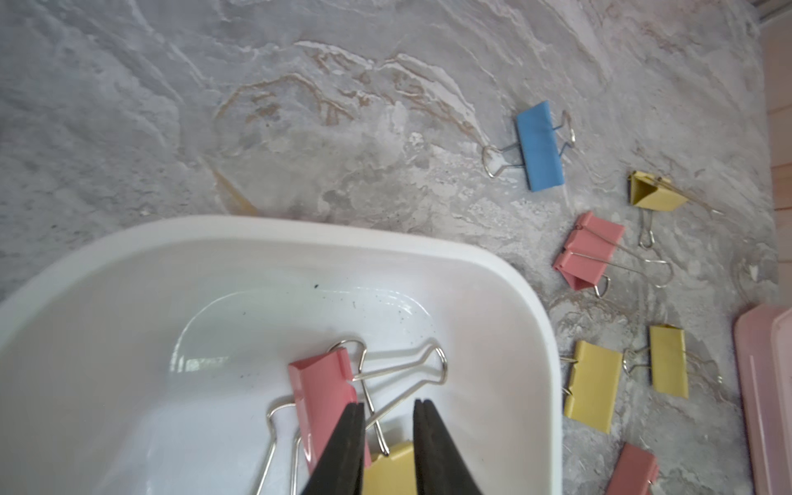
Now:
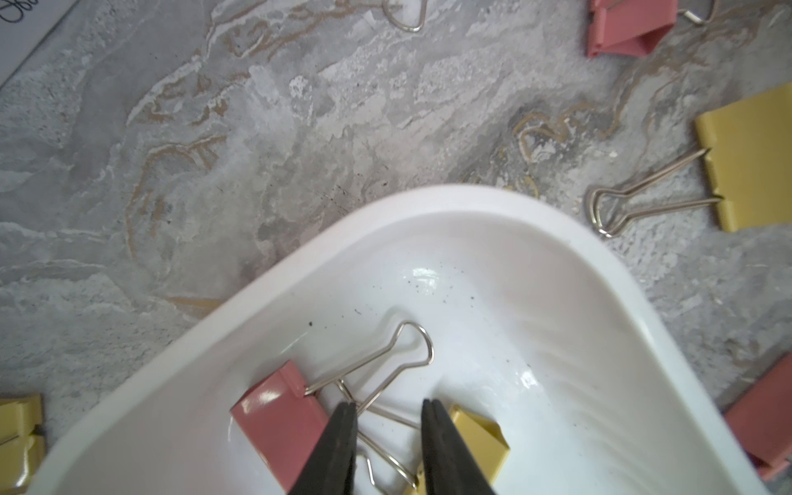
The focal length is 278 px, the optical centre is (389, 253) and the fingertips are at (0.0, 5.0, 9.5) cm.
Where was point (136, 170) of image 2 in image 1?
[275, 73]
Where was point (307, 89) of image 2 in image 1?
[419, 145]
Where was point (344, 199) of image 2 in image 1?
[395, 225]
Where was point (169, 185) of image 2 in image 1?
[290, 105]
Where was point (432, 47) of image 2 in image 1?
[493, 192]
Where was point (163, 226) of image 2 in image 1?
[261, 124]
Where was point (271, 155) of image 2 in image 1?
[372, 157]
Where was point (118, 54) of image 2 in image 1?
[326, 7]
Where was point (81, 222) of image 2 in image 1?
[196, 56]
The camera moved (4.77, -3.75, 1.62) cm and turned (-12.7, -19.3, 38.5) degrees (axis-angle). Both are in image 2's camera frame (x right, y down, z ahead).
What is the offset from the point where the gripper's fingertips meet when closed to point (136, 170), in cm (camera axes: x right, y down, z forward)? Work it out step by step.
In image 1: (275, 73)
Lens distortion: small
Corrected for the turn = (275, 73) rotated by (12.7, 19.3, -38.5) degrees = (257, 98)
Parallax in x = 257 - 136 = 121 px
Pixels from centre = 257 - 389 = -132 px
Depth = (focal length * move right - pixels from centre * move ahead) / parallax = (278 * 4.77 - (-132) * 1.62) / 121 = (1326.06 - (-213.84)) / 121 = 1539.9 / 121 = 12.7 cm
Right of the camera ~ -11.5 cm
Down from the camera ~ -3.6 cm
From the fingertips = (right, down, depth) - fingertips = (-11.5, -3.6, 12.7) - (0.0, 5.0, 9.5) = (-11.5, -8.6, 3.2) cm
Is that point where the fingertips would close? no
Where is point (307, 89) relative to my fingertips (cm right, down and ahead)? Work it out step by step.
In image 1: (419, 145)
Lens distortion: small
Corrected for the turn = (419, 145) rotated by (12.7, 19.3, -38.5) degrees = (410, 35)
Parallax in x = 410 - 307 = 103 px
Pixels from centre = 410 - 389 = 21 px
Depth = (focal length * move right - pixels from centre * move ahead) / parallax = (278 * 4.77 - 21 * 1.62) / 103 = (1326.06 - 34.02) / 103 = 1292.04 / 103 = 12.5 cm
Right of the camera ~ -3.7 cm
Down from the camera ~ -6.9 cm
From the fingertips = (right, down, depth) - fingertips = (-3.7, -6.9, 12.5) - (0.0, 5.0, 9.5) = (-3.7, -11.9, 3.0) cm
Is that point where the fingertips would close? no
